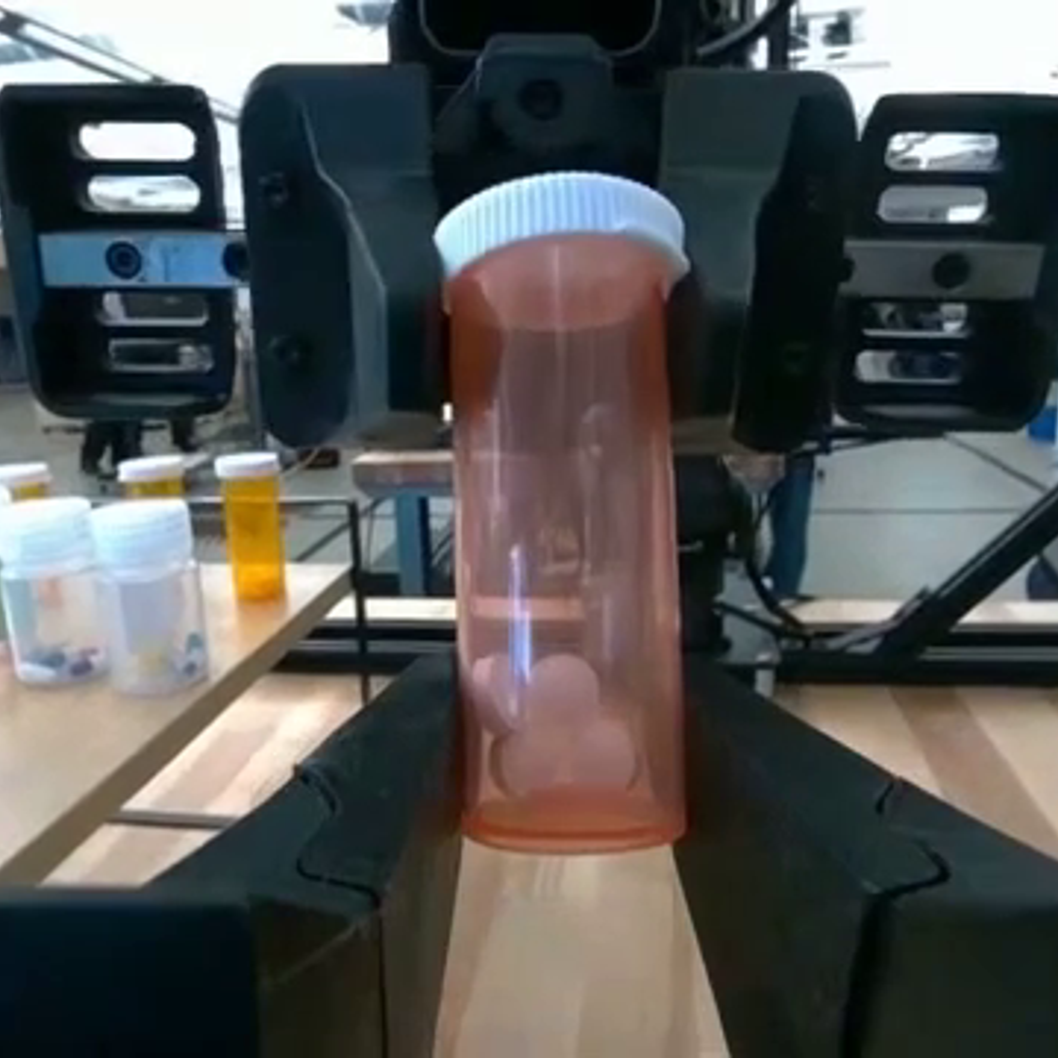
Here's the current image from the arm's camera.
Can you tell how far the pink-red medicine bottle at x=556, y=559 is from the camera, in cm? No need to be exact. 9 centimeters
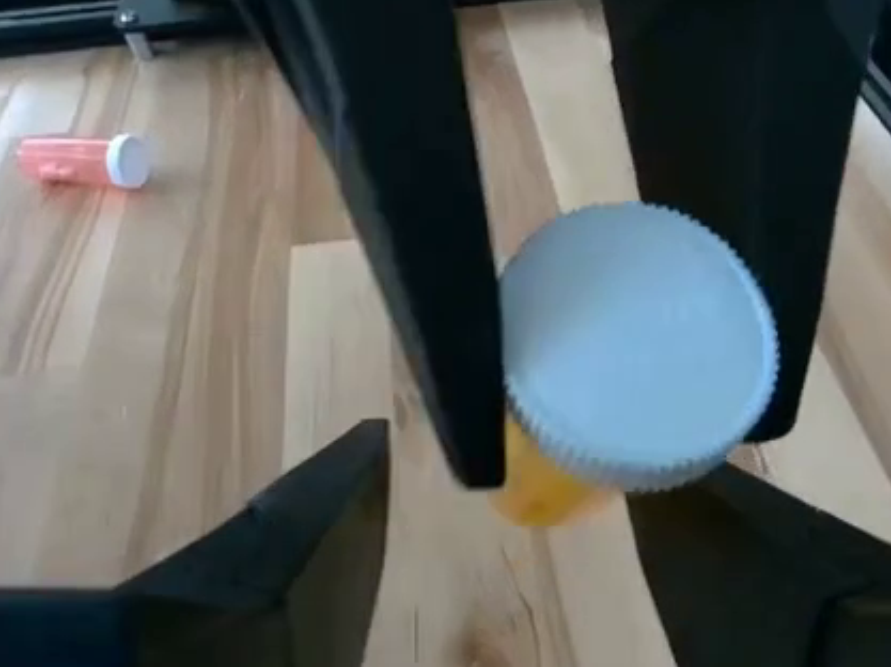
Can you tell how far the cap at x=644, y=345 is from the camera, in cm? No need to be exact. 7 centimeters
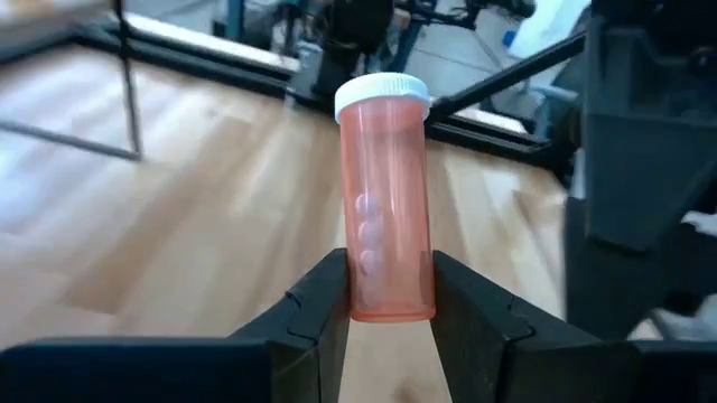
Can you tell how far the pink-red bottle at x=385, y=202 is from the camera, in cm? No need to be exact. 9 centimeters
